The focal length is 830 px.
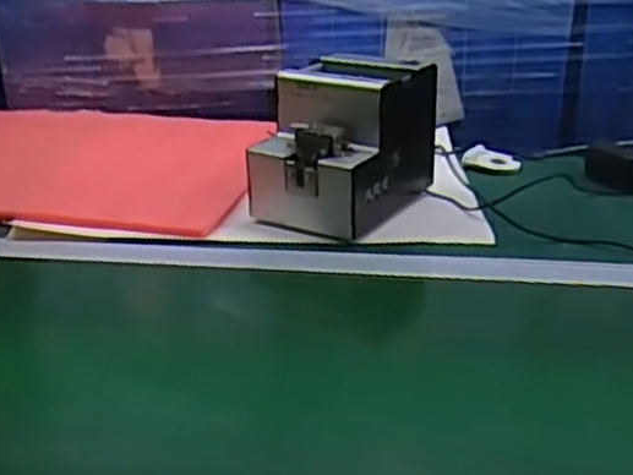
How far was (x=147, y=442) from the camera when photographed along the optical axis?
4.562 ft

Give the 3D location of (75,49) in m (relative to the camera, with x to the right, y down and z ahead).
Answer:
(-0.342, -0.267, 1.186)

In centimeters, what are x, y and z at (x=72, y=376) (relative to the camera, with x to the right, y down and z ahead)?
(-38.8, 22.1, 133.1)

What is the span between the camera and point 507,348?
4.303 feet

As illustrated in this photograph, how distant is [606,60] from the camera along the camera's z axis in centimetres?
113.4

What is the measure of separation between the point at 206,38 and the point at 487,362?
662 mm

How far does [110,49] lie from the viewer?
1.186m

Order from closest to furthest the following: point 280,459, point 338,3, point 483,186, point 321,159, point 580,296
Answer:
point 321,159, point 483,186, point 338,3, point 580,296, point 280,459

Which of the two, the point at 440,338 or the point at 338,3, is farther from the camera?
the point at 440,338

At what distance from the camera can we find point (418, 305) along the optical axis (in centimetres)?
135.6

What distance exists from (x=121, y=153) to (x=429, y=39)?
444 millimetres

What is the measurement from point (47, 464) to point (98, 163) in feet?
1.882

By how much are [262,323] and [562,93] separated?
1.958 feet

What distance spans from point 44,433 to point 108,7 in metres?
0.672

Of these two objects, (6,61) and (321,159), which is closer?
(321,159)

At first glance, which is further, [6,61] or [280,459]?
[280,459]

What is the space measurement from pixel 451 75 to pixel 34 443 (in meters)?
0.866

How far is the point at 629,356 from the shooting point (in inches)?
48.19

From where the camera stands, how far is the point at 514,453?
1303mm

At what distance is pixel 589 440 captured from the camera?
4.113 feet

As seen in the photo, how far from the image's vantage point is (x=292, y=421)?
1400 millimetres

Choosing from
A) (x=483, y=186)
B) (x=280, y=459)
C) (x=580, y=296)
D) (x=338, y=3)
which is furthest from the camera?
(x=280, y=459)

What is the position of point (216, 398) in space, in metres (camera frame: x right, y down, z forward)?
(-0.168, 0.269, 1.392)
